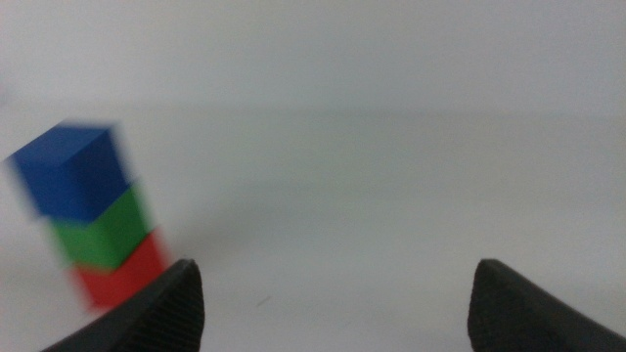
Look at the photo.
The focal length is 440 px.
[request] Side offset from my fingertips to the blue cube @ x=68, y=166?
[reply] 0.164 meters left
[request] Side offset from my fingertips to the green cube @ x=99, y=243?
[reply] 0.163 meters left
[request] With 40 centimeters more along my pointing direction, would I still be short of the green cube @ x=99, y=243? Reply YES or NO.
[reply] NO
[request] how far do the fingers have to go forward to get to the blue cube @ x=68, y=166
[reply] about 0.170 meters
